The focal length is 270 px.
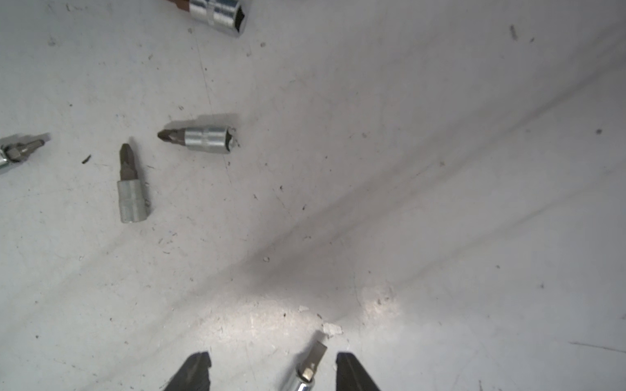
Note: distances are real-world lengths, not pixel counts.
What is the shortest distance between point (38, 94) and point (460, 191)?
193mm

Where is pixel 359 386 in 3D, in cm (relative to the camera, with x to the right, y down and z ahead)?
(1.2, 4.9, 7.5)

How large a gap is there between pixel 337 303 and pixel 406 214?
0.047 meters

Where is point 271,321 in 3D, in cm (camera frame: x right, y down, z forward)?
(-2.0, 5.6, 12.6)

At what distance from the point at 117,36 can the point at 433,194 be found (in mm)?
150

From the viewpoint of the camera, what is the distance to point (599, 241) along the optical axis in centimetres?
12.3

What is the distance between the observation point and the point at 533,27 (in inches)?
4.52

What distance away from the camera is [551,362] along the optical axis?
128 mm

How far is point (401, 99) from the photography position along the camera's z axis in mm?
117

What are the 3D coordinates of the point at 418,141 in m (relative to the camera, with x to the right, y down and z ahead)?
(0.041, -0.020, 0.118)

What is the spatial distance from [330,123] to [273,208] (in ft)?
0.135

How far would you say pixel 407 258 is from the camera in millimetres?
123

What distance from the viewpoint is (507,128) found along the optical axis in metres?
0.118

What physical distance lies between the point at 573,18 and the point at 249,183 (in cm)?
13.1

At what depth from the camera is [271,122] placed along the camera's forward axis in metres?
0.117

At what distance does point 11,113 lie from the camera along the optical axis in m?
0.116

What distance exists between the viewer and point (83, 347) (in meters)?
0.127
